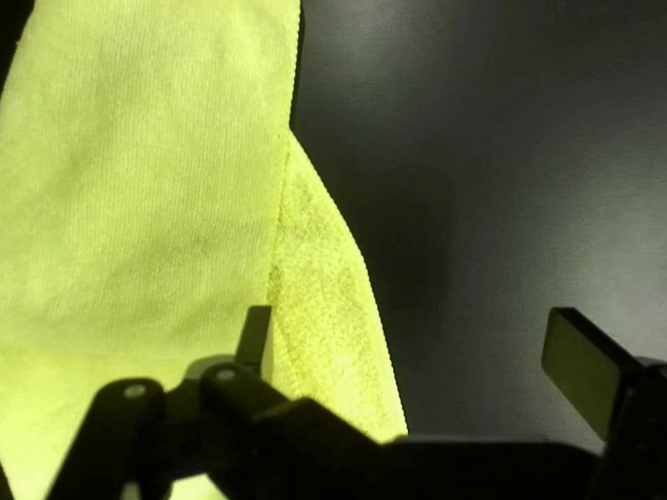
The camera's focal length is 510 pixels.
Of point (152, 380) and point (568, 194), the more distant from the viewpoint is point (568, 194).
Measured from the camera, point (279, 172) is 22 cm away.
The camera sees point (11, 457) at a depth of 24 cm.
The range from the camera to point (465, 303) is 24 cm.
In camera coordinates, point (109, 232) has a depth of 22 cm.
